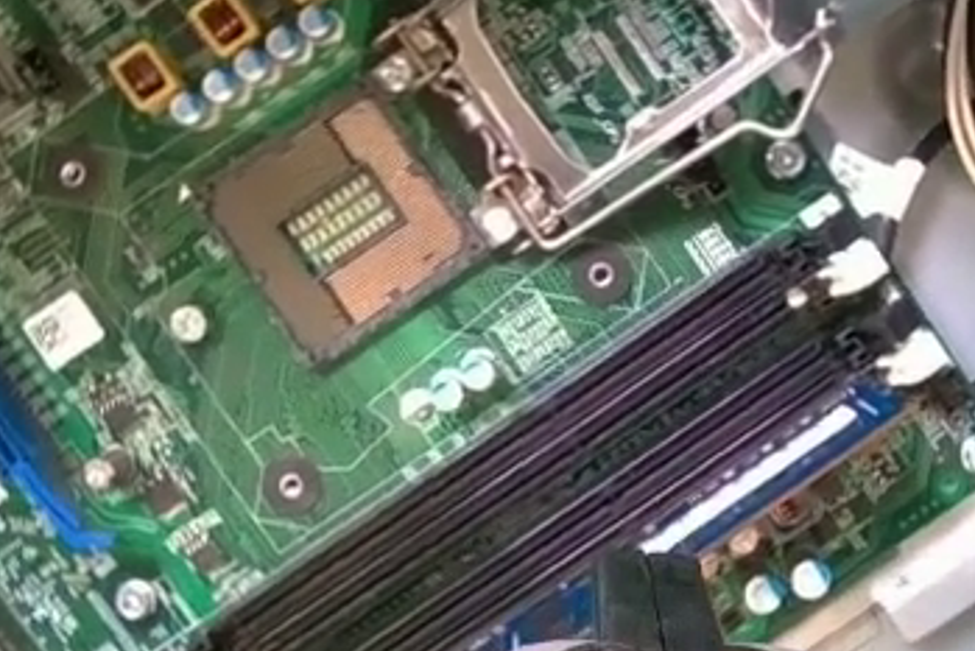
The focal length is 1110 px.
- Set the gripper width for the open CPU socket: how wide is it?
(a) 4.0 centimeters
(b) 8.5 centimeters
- a
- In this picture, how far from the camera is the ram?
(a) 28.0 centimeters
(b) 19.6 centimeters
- b
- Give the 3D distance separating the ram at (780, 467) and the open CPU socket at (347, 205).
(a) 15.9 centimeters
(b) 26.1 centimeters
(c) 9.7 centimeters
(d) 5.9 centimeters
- c
